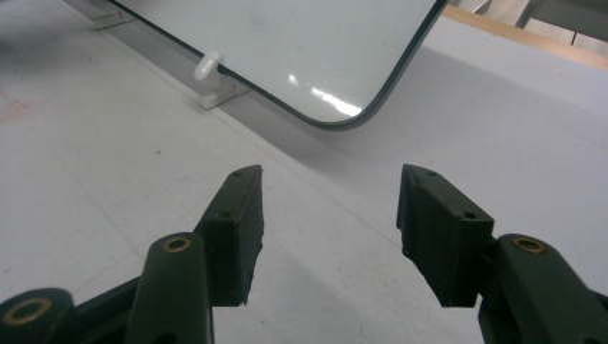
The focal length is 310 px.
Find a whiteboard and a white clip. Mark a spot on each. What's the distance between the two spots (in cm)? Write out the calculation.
Whiteboard: pixel (320, 53), depth ≈ 18.3 cm
White clip: pixel (228, 89), depth ≈ 23.0 cm
Difference in the image plane ≈ 6.6 cm
Depth difference = 23.0 - 18.3 = 4.7 cm
Distance = √(difference in the image plane² + depth difference²) = √(6.6² + 4.7²) = 8.1 cm
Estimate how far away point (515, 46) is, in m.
0.321
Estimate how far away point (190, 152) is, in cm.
20.0
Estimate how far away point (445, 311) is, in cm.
14.5
